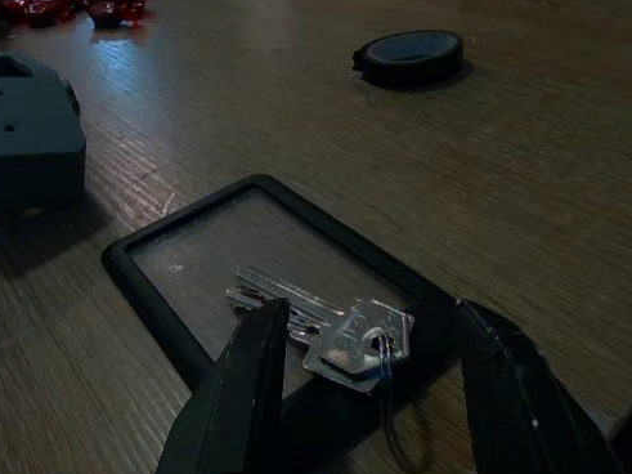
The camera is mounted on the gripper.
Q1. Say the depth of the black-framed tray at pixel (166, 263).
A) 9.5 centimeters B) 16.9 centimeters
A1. B

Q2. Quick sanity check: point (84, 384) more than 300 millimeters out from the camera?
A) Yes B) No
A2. B

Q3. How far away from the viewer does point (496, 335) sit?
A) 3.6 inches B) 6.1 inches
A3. A

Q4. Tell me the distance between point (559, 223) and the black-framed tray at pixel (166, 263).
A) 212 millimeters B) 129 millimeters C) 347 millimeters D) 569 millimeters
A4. B

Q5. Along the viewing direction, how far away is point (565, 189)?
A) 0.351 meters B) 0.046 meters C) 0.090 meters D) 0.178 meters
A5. D

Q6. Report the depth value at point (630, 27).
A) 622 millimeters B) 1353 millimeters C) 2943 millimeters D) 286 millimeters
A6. D

